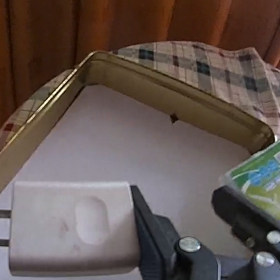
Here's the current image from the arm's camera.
**So how far away from us is the gold-rimmed tray at pixel column 216, row 101 in this picture?
(a) 0.25 m
(b) 0.13 m
(c) 0.50 m**
(a) 0.25 m

**Does the point at column 21, row 21 lie farther from the camera than the white plug adapter at pixel column 73, row 234?
(a) Yes
(b) No**
(a) Yes

**depth from camera for the point at column 212, row 176
(a) 0.25 m
(b) 0.12 m**
(a) 0.25 m

